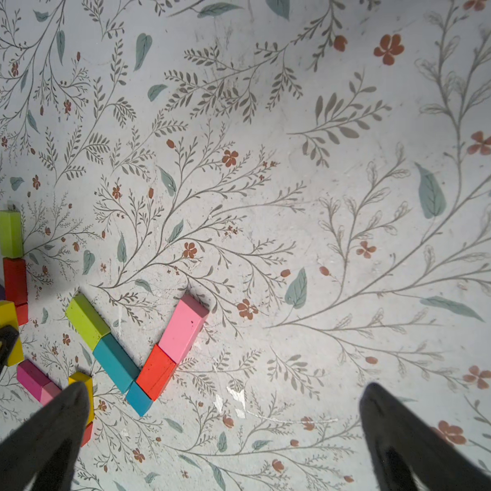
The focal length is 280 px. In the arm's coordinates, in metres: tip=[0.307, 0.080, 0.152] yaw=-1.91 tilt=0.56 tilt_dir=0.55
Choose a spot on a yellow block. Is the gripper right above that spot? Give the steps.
Yellow block: at (3, 318)
Where the gripper would land: (306, 286)
Error right in the picture ≈ -0.277 m
Error up in the picture ≈ -0.046 m
Picture right, in the arm's axes = (cos(yaw), sin(yaw)) = (cos(-1.91), sin(-1.91)) = (-0.333, -0.943)
Picture up, in the arm's axes = (-sin(yaw), cos(yaw)) = (0.943, -0.333)
Move = error right * picture right + error up * picture up = -0.277 * (-0.333, -0.943) + (-0.046) * (0.943, -0.333) = (0.049, 0.277) m
New position = tip + move = (0.307, 0.080) + (0.049, 0.277) = (0.356, 0.357) m
Distance to move = sqrt(0.049^2 + 0.277^2) = 0.281 m
Lined up (within 0.02 m)? 0.281 >= 0.02, so no
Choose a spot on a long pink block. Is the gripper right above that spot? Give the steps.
Long pink block: at (188, 318)
Where the gripper would land: (306, 286)
Error right in the picture ≈ -0.105 m
Error up in the picture ≈ -0.039 m
Picture right, in the arm's axes = (cos(yaw), sin(yaw)) = (cos(-1.91), sin(-1.91)) = (-0.333, -0.943)
Picture up, in the arm's axes = (-sin(yaw), cos(yaw)) = (0.943, -0.333)
Move = error right * picture right + error up * picture up = -0.105 * (-0.333, -0.943) + (-0.039) * (0.943, -0.333) = (-0.002, 0.112) m
New position = tip + move = (0.307, 0.080) + (-0.002, 0.112) = (0.305, 0.192) m
Distance to move = sqrt((-0.002)^2 + 0.112^2) = 0.112 m
Lined up (within 0.02 m)? 0.112 >= 0.02, so no
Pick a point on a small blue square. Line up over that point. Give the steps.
Small blue square: at (139, 401)
Where the gripper would land: (306, 286)
Error right in the picture ≈ -0.175 m
Error up in the picture ≈ -0.144 m
Picture right, in the arm's axes = (cos(yaw), sin(yaw)) = (cos(-1.91), sin(-1.91)) = (-0.333, -0.943)
Picture up, in the arm's axes = (-sin(yaw), cos(yaw)) = (0.943, -0.333)
Move = error right * picture right + error up * picture up = -0.175 * (-0.333, -0.943) + (-0.144) * (0.943, -0.333) = (-0.078, 0.213) m
New position = tip + move = (0.307, 0.080) + (-0.078, 0.213) = (0.229, 0.293) m
Distance to move = sqrt((-0.078)^2 + 0.213^2) = 0.227 m
Lined up to begin with (within 0.02 m)? 0.227 >= 0.02, so no
